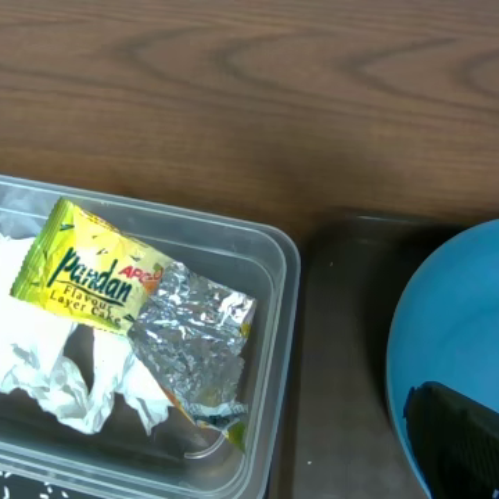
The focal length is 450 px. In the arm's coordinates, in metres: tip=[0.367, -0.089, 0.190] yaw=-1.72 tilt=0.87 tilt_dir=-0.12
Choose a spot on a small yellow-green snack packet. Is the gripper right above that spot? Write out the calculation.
Small yellow-green snack packet: pixel (89, 276)
Going straight down, the gripper lands at: (202, 434)
Error right in the picture ≈ -0.059 m
Error up in the picture ≈ 0.076 m
Picture right, in the arm's axes = (cos(yaw), sin(yaw)) = (cos(-1.72), sin(-1.72)) = (-0.149, -0.989)
Picture up, in the arm's axes = (-sin(yaw), cos(yaw)) = (0.989, -0.149)
Move = error right * picture right + error up * picture up = -0.059 * (-0.149, -0.989) + 0.076 * (0.989, -0.149) = (0.084, 0.047) m
New position = tip + move = (0.367, -0.089) + (0.084, 0.047) = (0.451, -0.042) m
Length of the move = sqrt(0.084^2 + 0.047^2) = 0.096 m
Lined up (within 0.02 m)? 0.096 >= 0.02, so no
